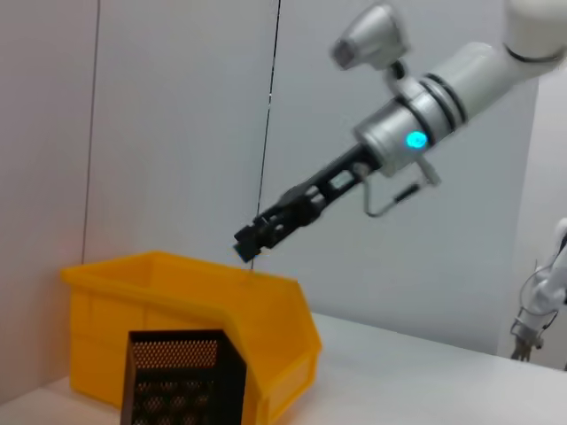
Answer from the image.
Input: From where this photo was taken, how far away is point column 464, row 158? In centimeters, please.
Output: 81 centimeters
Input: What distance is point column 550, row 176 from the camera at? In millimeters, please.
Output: 2379 millimeters
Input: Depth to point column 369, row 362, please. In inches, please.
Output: 27 inches
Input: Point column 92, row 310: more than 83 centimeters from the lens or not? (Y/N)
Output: N
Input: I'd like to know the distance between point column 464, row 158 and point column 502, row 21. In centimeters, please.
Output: 20 centimeters
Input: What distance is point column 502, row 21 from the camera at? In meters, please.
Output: 0.78 meters
